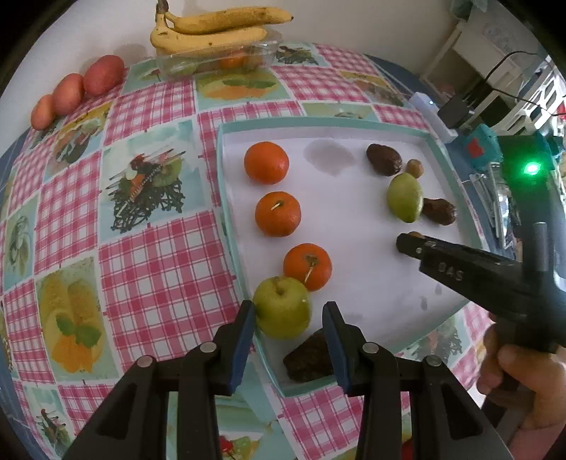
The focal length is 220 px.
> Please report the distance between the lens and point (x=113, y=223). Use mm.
It's about 154 mm away.
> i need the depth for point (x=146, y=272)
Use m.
Roughly 0.152 m.
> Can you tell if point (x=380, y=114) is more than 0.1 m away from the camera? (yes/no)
Yes.
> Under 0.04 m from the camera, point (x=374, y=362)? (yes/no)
No.
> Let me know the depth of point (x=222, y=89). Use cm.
Approximately 21.2 cm.
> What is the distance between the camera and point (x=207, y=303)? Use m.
Somewhere near 0.157 m.
